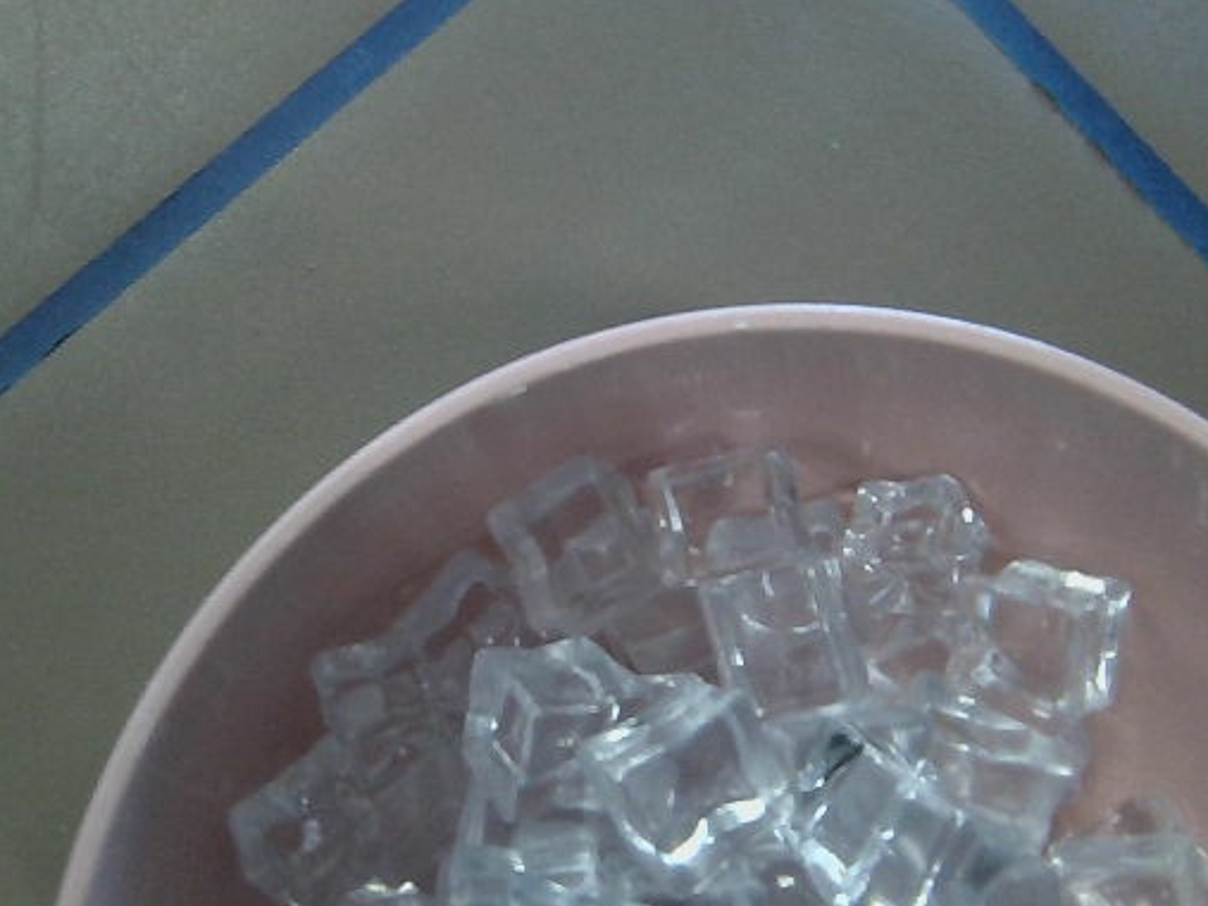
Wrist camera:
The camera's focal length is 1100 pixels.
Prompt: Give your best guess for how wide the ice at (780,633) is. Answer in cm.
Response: 2.3 centimeters

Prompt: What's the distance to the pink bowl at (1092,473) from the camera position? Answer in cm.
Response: 16.7 centimeters

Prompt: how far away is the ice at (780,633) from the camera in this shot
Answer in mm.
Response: 187 millimeters

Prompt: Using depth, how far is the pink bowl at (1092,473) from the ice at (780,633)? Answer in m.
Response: 0.054 meters

